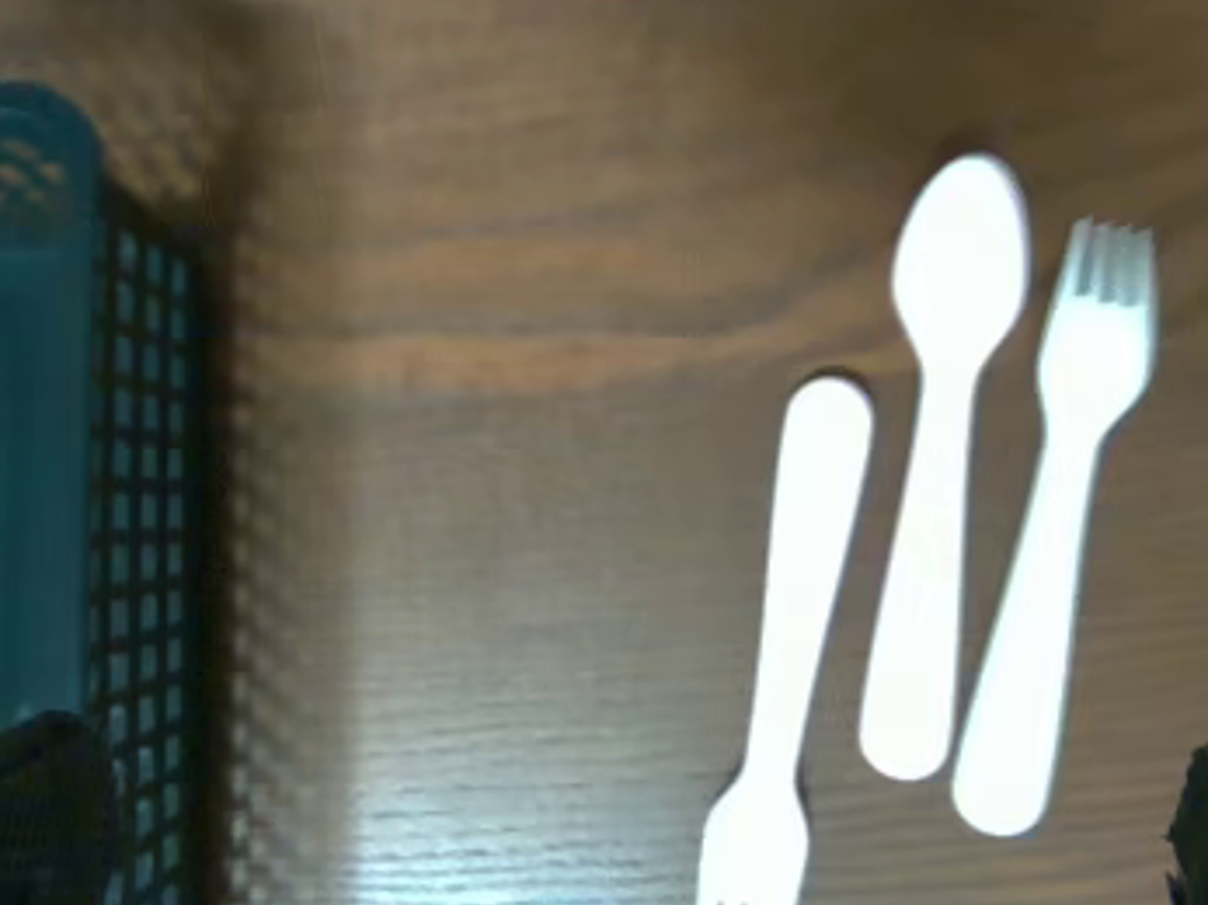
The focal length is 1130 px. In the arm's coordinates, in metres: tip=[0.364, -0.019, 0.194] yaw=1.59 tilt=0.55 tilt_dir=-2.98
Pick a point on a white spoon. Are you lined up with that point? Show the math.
White spoon: pixel (962, 252)
Where the gripper would land: (709, 626)
Error right in the image ~ 0.067 m
Error up in the image ~ 0.099 m
Image right, in the arm's axes = (cos(yaw), sin(yaw)) = (cos(1.59), sin(1.59)) = (-0.019, 1.000)
Image up, in the arm's axes = (-sin(yaw), cos(yaw)) = (-1.000, -0.019)
Move = error right * image right + error up * image up = 0.067 * (-0.019, 1.000) + 0.099 * (-1.000, -0.019) = (-0.100, 0.065) m
Target = tip + move = (0.364, -0.019) + (-0.100, 0.065) = (0.264, 0.046) m
Length of the move = sqrt((-0.100)**2 + 0.065**2) = 0.119 m
Lined up (within 0.02 m)? 0.119 >= 0.02, so no
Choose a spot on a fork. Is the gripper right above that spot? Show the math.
Fork: pixel (1101, 332)
Where the gripper would land: (709, 626)
Error right in the image ~ 0.102 m
Error up in the image ~ 0.077 m
Image right, in the arm's axes = (cos(yaw), sin(yaw)) = (cos(1.59), sin(1.59)) = (-0.019, 1.000)
Image up, in the arm's axes = (-sin(yaw), cos(yaw)) = (-1.000, -0.019)
Move = error right * image right + error up * image up = 0.102 * (-0.019, 1.000) + 0.077 * (-1.000, -0.019) = (-0.079, 0.101) m
Target = tip + move = (0.364, -0.019) + (-0.079, 0.101) = (0.285, 0.082) m
Length of the move = sqrt((-0.079)**2 + 0.101**2) = 0.128 m
Lined up (within 0.02 m)? 0.128 >= 0.02, so no
